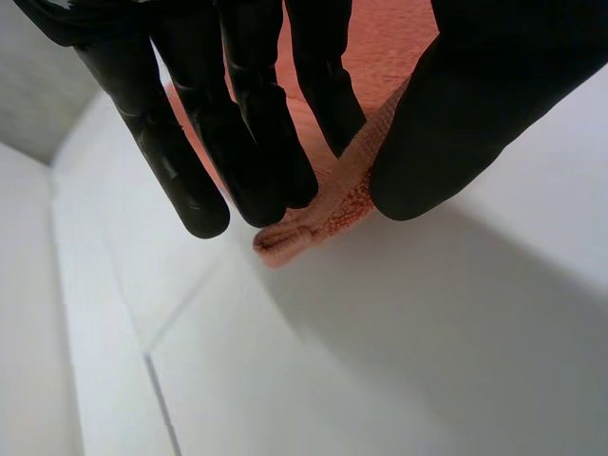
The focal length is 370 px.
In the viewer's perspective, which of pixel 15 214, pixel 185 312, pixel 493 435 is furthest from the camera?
pixel 15 214

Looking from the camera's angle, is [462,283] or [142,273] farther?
[142,273]

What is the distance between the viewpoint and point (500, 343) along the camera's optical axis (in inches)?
5.18

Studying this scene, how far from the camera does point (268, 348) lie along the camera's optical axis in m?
0.193

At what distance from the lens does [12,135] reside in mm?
588

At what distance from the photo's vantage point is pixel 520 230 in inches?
5.52

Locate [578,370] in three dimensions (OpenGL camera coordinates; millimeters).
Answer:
(87, -44, -117)

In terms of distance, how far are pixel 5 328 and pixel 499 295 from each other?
37.6cm

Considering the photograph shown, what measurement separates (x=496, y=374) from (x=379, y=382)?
0.146 feet

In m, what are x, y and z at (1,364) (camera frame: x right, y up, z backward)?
(-0.236, -0.104, -0.288)

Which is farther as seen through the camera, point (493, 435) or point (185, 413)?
point (185, 413)

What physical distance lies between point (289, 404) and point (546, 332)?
11.2cm

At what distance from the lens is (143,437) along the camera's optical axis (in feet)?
0.748

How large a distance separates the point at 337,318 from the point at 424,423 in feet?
0.184

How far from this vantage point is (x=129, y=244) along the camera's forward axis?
329 millimetres

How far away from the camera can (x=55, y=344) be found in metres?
0.328

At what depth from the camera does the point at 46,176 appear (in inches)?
23.00

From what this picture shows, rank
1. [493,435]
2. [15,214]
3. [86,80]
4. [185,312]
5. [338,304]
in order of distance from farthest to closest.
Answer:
[86,80] > [15,214] > [185,312] > [338,304] > [493,435]

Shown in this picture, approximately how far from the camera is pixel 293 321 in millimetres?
190

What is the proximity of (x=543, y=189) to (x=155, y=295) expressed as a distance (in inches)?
9.83

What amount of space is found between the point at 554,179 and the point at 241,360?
168 millimetres

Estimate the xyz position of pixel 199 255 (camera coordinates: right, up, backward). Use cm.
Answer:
(-7.3, -1.7, -26.1)

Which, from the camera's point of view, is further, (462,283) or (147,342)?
(147,342)
